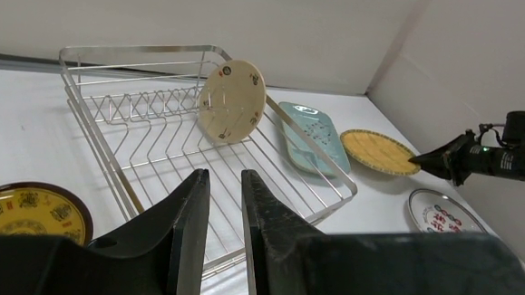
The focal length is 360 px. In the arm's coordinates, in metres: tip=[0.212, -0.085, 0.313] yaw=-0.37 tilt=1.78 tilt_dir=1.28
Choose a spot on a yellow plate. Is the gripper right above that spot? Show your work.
Yellow plate: pixel (24, 208)
Going straight down, the gripper lands: below the picture
Offset right in the picture: about -0.170 m
Offset up in the picture: about 0.179 m
Picture right, in the arm's axes = (cos(yaw), sin(yaw)) = (cos(-0.37), sin(-0.37)) = (0.932, -0.362)
Picture up, in the arm's axes = (-sin(yaw), cos(yaw)) = (0.362, 0.932)
Move = offset right * picture right + offset up * picture up = -0.170 * (0.932, -0.362) + 0.179 * (0.362, 0.932) = (-0.094, 0.228) m
Goal = tip + move = (0.212, -0.085) + (-0.094, 0.228) = (0.118, 0.143) m
Length of the move = sqrt((-0.094)^2 + 0.228^2) = 0.247 m
Lined up (within 0.02 m)? 0.247 >= 0.02, so no
